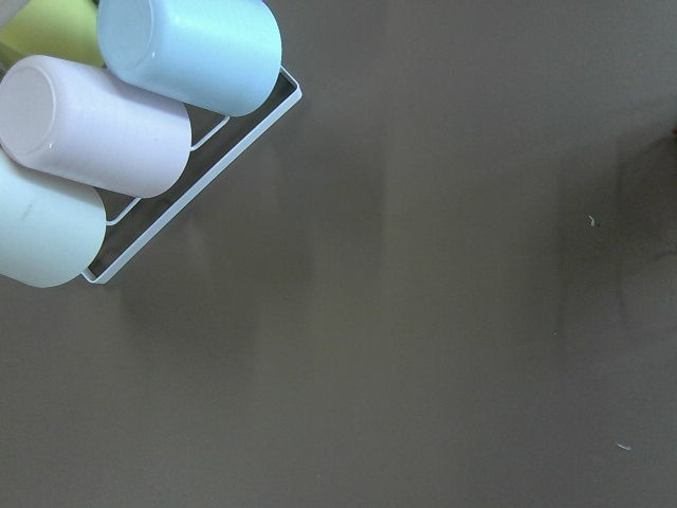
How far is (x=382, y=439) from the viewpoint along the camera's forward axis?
36.6cm

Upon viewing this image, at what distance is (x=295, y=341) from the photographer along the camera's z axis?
0.381 meters

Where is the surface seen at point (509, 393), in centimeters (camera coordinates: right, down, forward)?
(12.5, 10.0, 36.2)

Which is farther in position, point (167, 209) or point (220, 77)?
point (167, 209)

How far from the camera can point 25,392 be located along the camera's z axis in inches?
15.60

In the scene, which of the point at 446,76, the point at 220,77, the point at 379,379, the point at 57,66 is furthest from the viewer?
the point at 446,76

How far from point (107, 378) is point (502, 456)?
1.014 feet

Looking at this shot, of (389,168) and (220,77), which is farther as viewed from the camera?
(389,168)

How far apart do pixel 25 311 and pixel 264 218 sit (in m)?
0.213

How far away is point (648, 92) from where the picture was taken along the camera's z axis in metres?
0.381

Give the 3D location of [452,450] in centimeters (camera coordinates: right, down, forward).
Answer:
(8.3, 14.2, 36.0)

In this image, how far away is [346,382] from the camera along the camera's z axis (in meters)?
0.374

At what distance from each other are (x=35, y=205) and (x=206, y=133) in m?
0.165

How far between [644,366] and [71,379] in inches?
17.26

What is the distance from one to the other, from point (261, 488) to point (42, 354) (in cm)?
20.8

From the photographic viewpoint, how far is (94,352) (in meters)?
0.395

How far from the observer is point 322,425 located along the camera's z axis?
1.217 ft

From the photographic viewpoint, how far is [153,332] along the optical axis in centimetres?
39.3

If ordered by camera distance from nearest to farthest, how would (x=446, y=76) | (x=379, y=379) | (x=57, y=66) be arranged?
1. (x=57, y=66)
2. (x=379, y=379)
3. (x=446, y=76)

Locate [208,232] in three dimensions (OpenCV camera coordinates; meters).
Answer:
(-0.106, -0.020, 0.400)

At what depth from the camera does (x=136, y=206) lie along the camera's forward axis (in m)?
0.405

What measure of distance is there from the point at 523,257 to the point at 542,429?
0.412 ft

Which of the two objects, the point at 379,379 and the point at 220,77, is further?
the point at 379,379
